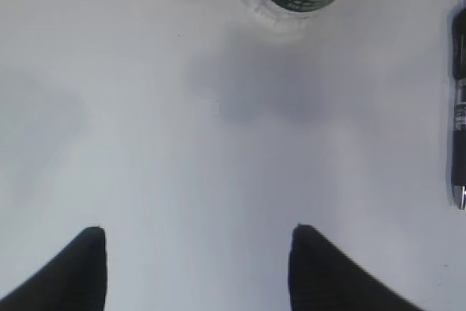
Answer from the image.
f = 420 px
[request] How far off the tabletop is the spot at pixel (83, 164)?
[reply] ~0.0 centimetres.
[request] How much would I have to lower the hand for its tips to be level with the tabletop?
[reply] ~15.3 centimetres.
